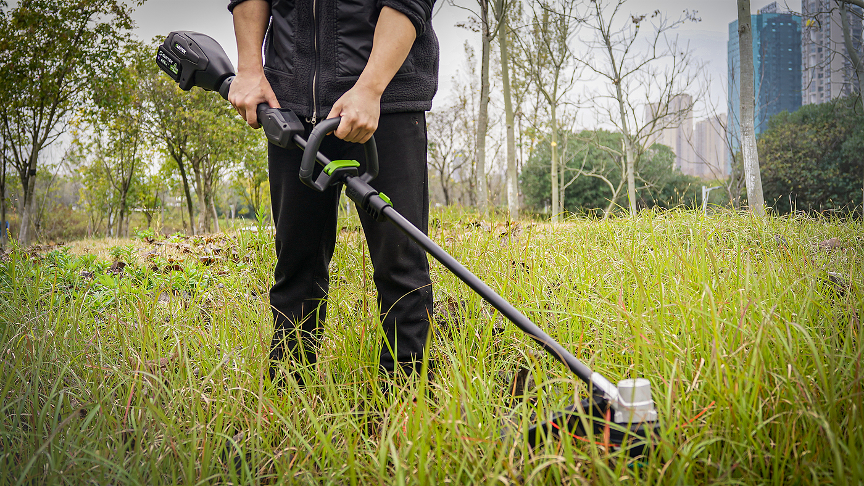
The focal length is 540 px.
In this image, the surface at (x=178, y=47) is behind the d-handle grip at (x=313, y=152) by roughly 0.31 m.
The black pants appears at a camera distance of 1.57 m.
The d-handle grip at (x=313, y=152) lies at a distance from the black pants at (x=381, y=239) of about 0.35 m.
